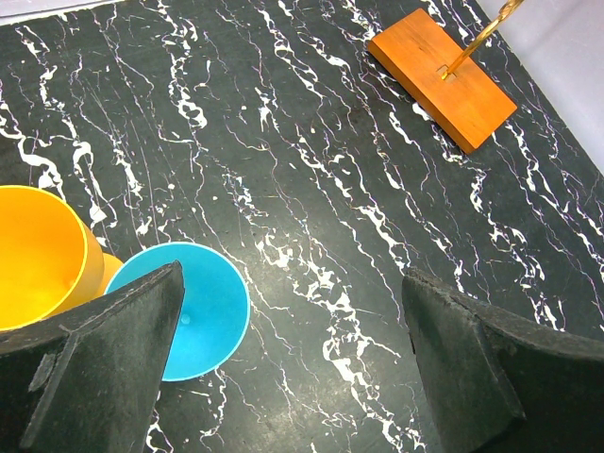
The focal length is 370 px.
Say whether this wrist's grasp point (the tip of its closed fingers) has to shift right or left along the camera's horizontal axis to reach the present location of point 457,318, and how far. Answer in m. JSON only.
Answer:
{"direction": "right", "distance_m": 0.044}

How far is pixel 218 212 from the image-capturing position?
412mm

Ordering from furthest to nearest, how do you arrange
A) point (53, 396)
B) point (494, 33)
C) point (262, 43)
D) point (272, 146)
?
point (494, 33)
point (262, 43)
point (272, 146)
point (53, 396)

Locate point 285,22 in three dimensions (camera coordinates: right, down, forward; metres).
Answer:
(-0.014, -0.289, 0.514)

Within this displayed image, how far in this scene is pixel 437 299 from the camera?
0.110 metres

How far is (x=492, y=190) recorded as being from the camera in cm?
51.5

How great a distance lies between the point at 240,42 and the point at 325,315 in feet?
1.198

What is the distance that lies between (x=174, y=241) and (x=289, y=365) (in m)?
0.177

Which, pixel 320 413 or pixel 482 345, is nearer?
pixel 482 345

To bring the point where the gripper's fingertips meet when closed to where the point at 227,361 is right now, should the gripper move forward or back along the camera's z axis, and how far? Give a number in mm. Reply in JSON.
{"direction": "forward", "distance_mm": 220}

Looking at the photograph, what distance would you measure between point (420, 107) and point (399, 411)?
1.307 ft

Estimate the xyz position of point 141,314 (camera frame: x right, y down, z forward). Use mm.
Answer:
(-46, 25, 109)

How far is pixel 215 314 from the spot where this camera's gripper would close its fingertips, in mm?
158

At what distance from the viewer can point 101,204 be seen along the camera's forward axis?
384mm

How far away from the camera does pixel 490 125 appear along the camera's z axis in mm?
521

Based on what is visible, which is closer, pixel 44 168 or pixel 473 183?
pixel 44 168

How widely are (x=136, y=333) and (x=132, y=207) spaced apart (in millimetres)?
317

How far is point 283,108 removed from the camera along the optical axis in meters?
0.472

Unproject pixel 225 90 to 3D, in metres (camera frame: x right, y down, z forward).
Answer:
(-0.087, -0.173, 0.459)

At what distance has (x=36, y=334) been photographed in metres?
0.078

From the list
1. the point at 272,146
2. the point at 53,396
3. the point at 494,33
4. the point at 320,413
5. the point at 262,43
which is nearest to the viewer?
the point at 53,396

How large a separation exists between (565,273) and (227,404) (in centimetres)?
47.5

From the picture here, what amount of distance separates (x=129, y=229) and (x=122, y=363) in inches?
12.41

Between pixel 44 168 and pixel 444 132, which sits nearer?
pixel 44 168

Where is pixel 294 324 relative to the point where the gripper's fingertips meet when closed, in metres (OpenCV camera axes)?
(0.002, 0.083, 0.246)

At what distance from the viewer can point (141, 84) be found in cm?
43.4

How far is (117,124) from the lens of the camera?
0.413m
